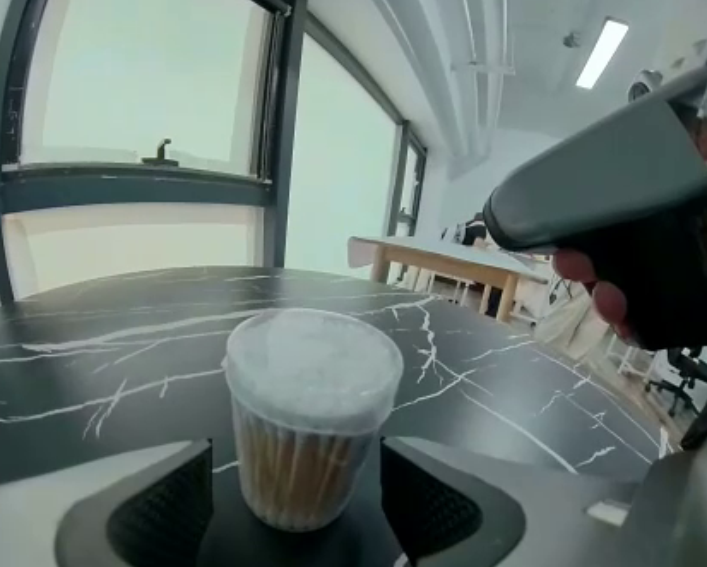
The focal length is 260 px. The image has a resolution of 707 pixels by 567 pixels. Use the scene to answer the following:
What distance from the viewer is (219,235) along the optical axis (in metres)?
0.873

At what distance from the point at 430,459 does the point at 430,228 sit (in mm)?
3491

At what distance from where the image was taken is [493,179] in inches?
139.71

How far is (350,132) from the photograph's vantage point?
1559 millimetres

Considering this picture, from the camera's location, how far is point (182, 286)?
1.038 ft

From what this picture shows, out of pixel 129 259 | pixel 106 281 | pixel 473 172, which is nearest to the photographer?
pixel 106 281

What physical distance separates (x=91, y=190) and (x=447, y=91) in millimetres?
2598

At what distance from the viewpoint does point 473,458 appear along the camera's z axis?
0.259 ft

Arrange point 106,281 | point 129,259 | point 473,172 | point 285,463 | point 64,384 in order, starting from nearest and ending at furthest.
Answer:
point 285,463, point 64,384, point 106,281, point 129,259, point 473,172

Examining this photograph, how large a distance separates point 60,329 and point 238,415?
0.874 ft

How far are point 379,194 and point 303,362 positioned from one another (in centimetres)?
231.8

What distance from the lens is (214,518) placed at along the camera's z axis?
0.069 meters

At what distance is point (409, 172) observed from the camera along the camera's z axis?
2.943m

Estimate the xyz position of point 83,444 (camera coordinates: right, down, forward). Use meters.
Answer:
(-0.136, 0.081, 0.071)

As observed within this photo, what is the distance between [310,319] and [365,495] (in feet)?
0.289

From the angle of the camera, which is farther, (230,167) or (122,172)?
(230,167)

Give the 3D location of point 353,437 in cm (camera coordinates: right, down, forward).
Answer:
(0.1, 4.1, 6.2)

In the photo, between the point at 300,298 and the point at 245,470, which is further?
the point at 300,298

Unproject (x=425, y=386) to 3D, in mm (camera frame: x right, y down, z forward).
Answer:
(59, 80, 195)

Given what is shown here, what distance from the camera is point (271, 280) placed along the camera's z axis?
0.413m

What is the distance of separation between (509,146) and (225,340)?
14.809ft

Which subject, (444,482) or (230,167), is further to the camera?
(230,167)

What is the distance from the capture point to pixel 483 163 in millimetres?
3613
